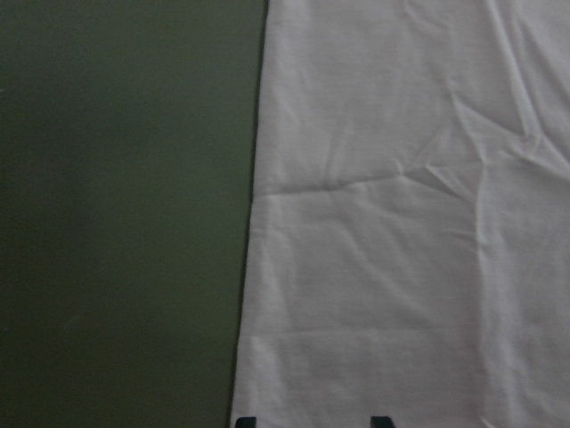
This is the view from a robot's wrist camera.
Range to pixel (x=512, y=146)? Use cm. Tell me briefly.
Somewhere near 19.5 centimetres.

What's nearer the camera in this picture, pixel (x=316, y=301) or pixel (x=566, y=37)? Tell me briefly.
Pixel (x=316, y=301) is the nearer one.

Pixel (x=184, y=30) — depth? Use cm. Tell me briefly.
It's roughly 19.2 centimetres from the lens.

How far are pixel (x=316, y=301) and pixel (x=512, y=146) from each other? Use cm. Tell me briefly.
Around 11.8 centimetres, point to point.

I want to know how far pixel (x=252, y=212) is from the camera. Use cm. Tell me briefly.
It's roughly 18.2 centimetres from the lens.

